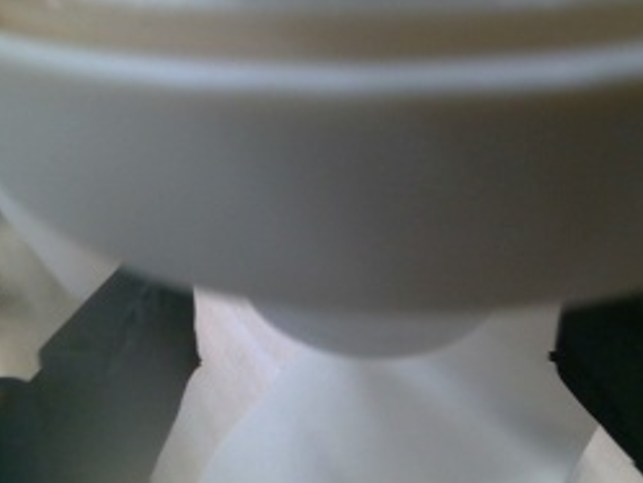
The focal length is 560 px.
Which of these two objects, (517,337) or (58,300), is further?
(58,300)

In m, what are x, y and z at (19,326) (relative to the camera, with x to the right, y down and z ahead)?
(-0.137, 0.039, 0.254)

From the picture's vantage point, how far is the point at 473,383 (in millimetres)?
196

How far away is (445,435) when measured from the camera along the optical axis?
193mm

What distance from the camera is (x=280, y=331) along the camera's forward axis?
236mm

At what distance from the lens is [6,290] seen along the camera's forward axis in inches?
10.65

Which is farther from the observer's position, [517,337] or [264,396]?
[264,396]

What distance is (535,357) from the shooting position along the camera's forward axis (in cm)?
17.9

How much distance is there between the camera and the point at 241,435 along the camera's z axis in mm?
200

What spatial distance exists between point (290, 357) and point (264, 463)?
4.8cm

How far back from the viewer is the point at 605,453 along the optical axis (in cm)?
19.5

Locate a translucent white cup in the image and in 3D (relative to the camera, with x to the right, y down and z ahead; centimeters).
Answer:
(388, 453), at (2.3, 7.3, 19.2)

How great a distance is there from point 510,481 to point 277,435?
80mm

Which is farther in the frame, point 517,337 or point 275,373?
point 275,373

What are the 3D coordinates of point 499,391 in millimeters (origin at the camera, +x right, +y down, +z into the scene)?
(61, 51, 190)

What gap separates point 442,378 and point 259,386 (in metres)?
0.071

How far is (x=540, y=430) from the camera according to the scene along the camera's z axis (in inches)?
7.29

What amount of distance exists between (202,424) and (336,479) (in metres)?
0.057
